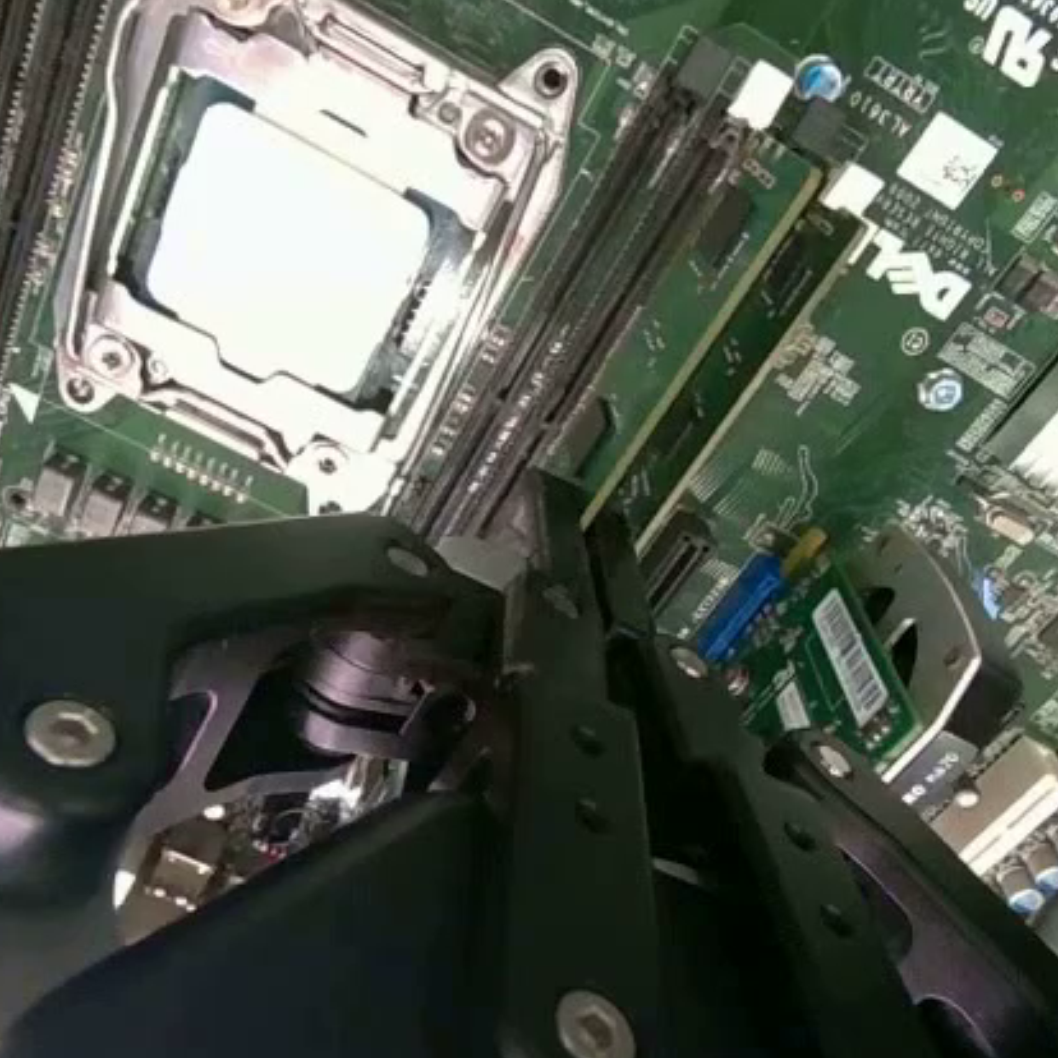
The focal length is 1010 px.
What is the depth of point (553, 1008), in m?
0.064
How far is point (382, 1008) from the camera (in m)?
0.066
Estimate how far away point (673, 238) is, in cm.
18.1
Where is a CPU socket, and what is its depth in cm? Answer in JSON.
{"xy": [315, 213], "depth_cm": 17.7}
